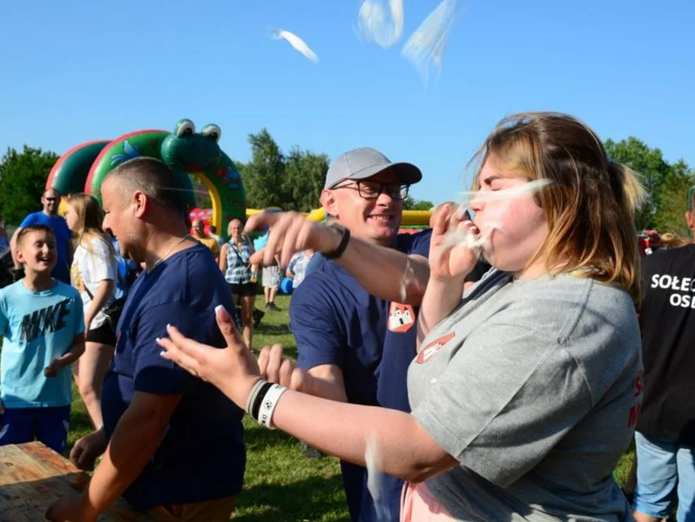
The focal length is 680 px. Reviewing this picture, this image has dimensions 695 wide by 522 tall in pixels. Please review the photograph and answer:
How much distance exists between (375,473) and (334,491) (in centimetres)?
391

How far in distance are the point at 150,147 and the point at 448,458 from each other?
533 inches

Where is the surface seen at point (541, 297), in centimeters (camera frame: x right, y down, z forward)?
(37, 7, 129)

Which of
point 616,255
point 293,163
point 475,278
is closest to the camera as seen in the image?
point 616,255

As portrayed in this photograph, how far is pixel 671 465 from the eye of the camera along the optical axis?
3.65 m

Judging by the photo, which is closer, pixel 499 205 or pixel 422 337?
pixel 499 205

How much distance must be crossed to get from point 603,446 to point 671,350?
266 centimetres

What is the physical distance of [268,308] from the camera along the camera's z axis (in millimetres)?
15054

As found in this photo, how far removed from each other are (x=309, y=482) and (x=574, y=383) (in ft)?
13.9

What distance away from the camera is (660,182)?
5573 centimetres

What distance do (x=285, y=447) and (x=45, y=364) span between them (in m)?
2.35

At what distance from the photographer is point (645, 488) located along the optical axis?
376cm

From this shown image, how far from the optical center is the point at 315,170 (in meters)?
2.68

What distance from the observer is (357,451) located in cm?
129

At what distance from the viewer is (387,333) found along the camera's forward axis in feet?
7.30

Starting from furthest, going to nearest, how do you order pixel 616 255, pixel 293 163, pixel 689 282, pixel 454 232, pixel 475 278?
1. pixel 689 282
2. pixel 293 163
3. pixel 475 278
4. pixel 454 232
5. pixel 616 255

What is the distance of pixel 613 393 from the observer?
1.30 metres

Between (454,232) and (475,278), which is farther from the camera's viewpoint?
(475,278)

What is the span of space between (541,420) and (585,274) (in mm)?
319

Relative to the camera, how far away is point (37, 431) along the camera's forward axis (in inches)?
165

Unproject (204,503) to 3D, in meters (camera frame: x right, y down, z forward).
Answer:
(-0.49, 0.84, 2.35)

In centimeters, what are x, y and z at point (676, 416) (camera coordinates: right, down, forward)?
(174, 83, 355)

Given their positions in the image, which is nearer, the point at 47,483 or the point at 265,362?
the point at 265,362
